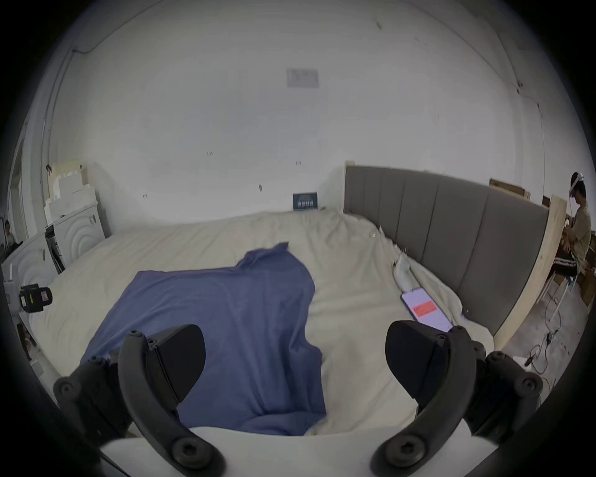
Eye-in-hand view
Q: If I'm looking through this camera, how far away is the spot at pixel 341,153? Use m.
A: 1.136 meters.
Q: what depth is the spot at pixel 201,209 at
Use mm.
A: 1160 millimeters.
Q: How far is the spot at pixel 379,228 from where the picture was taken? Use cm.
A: 71.3 centimeters.
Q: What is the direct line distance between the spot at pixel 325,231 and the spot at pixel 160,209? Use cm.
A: 126.5 centimeters.
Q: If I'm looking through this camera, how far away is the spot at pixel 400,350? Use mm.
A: 67 millimeters.
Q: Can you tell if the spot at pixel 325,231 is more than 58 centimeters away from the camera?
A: Yes.
